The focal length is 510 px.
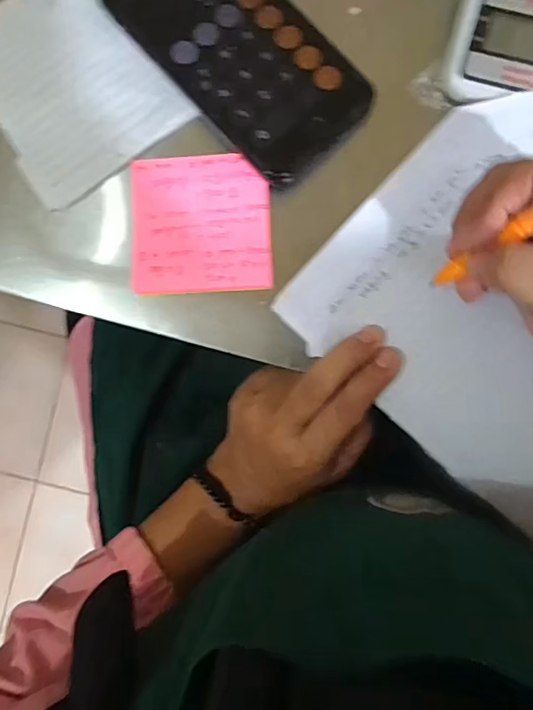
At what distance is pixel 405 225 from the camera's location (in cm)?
27.5

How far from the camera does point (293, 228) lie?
373 millimetres

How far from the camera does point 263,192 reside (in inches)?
10.82

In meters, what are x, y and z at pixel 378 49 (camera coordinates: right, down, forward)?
(0.081, -0.222, 0.348)

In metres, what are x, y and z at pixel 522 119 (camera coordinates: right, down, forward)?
(0.136, -0.126, 0.262)

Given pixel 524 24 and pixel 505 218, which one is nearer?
pixel 505 218

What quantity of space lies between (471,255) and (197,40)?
18.8cm

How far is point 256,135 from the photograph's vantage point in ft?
0.871

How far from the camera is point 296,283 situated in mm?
277

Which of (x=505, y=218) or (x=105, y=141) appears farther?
(x=105, y=141)

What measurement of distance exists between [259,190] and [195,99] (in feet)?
0.205

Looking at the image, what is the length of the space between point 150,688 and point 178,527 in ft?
0.353

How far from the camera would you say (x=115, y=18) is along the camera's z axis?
0.270 metres

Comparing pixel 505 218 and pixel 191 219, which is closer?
pixel 505 218

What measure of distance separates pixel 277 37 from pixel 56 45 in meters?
0.128

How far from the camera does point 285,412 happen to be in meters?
0.280

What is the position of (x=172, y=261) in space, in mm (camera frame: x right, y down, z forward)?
(-52, -53, 274)

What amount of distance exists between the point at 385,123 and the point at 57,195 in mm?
242

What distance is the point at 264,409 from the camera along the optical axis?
291mm

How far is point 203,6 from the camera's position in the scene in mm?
265

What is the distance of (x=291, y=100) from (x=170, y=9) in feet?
0.285
